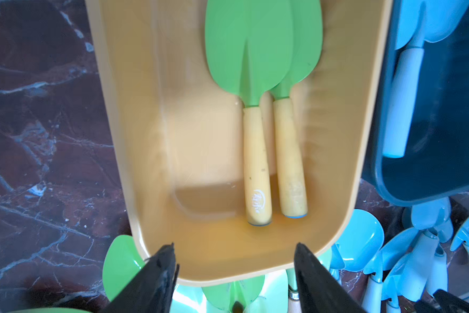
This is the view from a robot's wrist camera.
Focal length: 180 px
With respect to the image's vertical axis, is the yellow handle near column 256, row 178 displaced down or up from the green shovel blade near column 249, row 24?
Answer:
down
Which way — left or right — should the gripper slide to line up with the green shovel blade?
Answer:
right
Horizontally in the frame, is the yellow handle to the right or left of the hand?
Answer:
right
